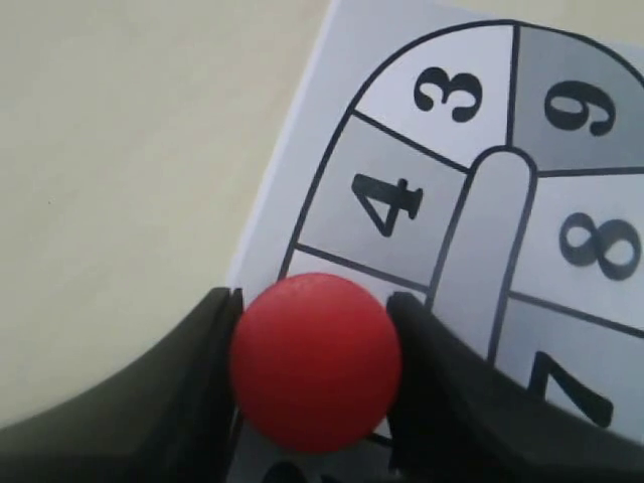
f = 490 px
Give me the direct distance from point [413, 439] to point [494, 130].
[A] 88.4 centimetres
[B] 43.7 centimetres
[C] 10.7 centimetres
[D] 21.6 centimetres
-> [C]
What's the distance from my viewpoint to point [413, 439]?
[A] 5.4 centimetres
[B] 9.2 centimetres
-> [B]
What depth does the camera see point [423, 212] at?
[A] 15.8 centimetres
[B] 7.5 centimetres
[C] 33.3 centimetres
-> [A]
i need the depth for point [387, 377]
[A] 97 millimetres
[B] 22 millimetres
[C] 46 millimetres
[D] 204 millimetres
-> [A]
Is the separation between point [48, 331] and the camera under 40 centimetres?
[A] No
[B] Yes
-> [B]
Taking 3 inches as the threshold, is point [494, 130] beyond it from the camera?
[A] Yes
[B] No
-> [A]
